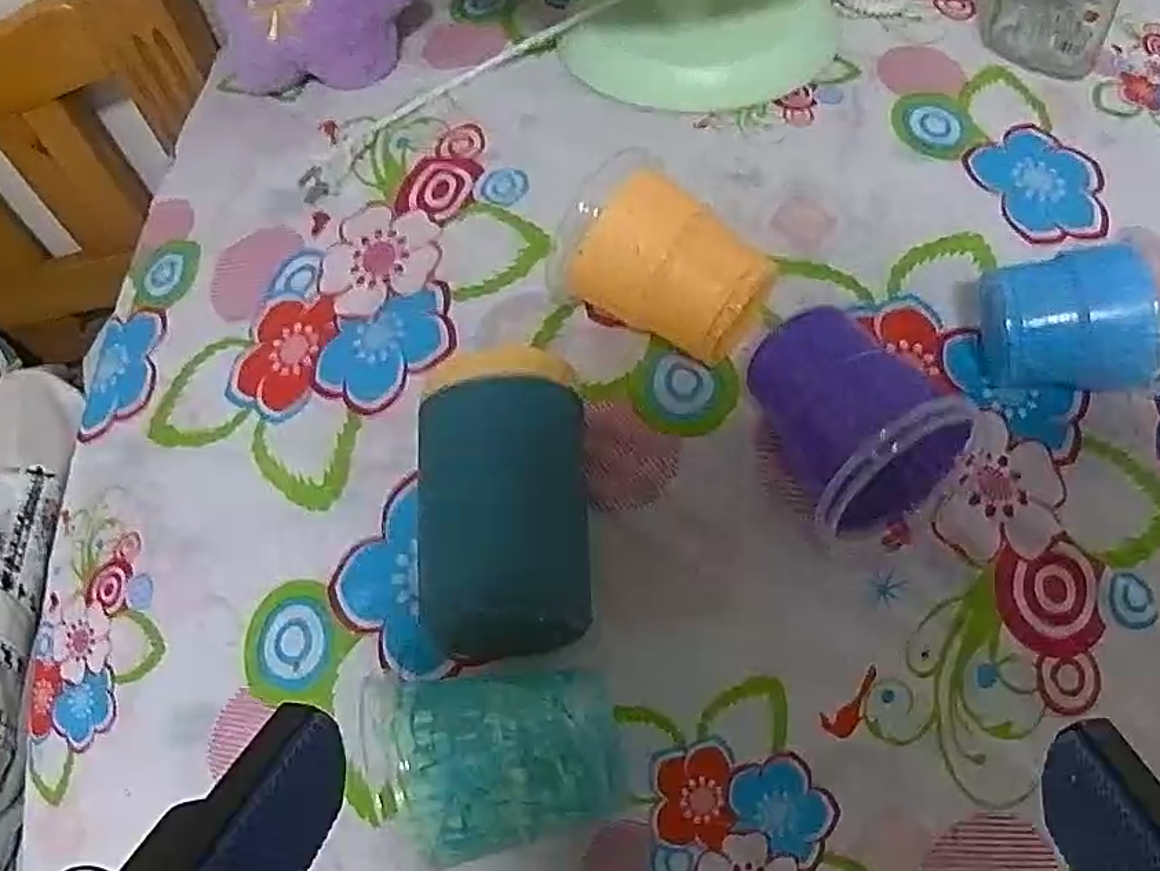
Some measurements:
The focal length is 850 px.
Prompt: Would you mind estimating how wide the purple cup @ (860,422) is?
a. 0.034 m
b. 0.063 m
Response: b

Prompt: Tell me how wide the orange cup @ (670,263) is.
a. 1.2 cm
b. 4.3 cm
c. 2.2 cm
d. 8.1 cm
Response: d

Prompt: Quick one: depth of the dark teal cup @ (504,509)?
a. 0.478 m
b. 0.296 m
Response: b

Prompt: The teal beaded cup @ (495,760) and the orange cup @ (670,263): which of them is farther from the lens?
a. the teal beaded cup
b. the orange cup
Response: b

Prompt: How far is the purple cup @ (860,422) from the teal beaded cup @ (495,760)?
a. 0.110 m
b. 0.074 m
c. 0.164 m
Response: c

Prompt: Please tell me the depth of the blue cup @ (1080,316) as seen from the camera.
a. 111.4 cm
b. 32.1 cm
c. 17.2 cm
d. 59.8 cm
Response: b

